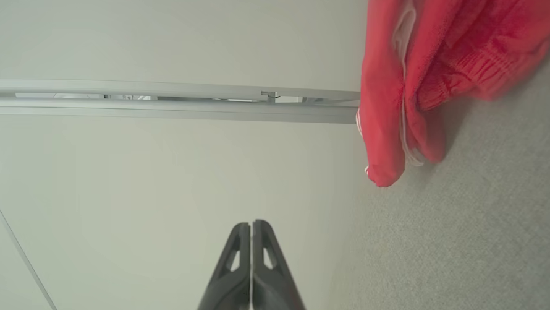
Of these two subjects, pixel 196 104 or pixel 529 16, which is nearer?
pixel 529 16

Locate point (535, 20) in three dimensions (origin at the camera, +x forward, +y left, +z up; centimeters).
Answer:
(15.3, -12.2, 6.3)

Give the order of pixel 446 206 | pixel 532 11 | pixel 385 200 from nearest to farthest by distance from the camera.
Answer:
pixel 532 11
pixel 446 206
pixel 385 200

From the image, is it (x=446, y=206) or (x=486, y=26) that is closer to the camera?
(x=486, y=26)

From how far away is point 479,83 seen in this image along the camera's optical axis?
17.2 centimetres

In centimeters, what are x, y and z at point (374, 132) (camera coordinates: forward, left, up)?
(22.5, -7.1, 1.6)

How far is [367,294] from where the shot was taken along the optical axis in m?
0.380

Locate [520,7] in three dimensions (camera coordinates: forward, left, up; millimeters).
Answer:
(154, -116, 70)

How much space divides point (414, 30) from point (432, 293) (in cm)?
19.0

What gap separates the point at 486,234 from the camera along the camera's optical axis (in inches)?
7.39

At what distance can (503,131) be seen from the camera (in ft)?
0.594

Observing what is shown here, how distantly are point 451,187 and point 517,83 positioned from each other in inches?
3.14

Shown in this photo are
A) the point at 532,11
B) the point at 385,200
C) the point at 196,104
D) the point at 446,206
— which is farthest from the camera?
the point at 196,104

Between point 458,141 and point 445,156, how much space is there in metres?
0.018

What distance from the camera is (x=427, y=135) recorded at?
0.219 metres

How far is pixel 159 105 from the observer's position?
1.844ft

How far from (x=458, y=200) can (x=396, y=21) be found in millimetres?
125

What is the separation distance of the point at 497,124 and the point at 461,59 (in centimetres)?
4.4

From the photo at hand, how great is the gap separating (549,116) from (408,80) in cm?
7.1

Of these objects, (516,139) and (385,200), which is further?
(385,200)

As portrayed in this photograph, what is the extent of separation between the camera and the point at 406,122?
216mm

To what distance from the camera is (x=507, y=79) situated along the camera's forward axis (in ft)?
0.543

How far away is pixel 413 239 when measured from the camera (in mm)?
271
